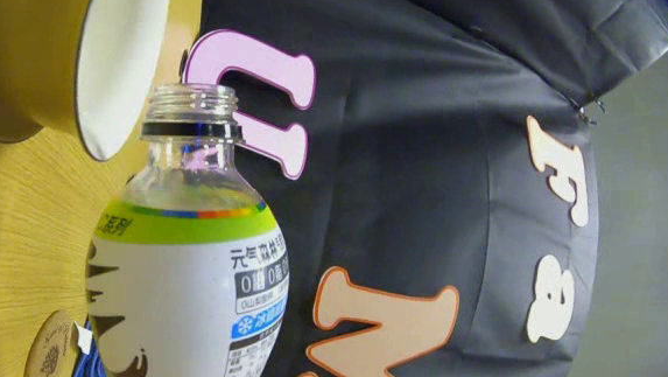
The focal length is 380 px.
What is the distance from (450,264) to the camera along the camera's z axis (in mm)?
764

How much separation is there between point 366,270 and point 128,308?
0.66 meters

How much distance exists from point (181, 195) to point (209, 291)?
0.089 feet

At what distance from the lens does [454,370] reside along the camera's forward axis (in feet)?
2.35

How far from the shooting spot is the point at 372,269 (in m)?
0.71

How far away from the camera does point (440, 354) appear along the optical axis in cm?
71.3

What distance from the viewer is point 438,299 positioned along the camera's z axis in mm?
715

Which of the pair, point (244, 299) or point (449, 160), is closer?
point (244, 299)

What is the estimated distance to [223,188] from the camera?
0.09 m

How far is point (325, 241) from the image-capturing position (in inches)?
26.59

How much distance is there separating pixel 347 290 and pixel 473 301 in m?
0.34

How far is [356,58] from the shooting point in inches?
26.08

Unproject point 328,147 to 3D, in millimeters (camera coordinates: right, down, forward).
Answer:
(-8, -81, 659)

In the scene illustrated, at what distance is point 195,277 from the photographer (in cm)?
7.5

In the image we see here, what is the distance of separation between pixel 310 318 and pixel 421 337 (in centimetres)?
24.9

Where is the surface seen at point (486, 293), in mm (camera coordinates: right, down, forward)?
(380, 250, 798)

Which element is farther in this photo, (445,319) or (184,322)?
(445,319)

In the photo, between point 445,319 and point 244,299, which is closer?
point 244,299

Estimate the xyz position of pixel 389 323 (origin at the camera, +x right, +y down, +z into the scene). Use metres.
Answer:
(0.125, 0.283, 0.679)

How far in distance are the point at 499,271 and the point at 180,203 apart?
87.6 centimetres

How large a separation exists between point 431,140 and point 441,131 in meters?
0.03
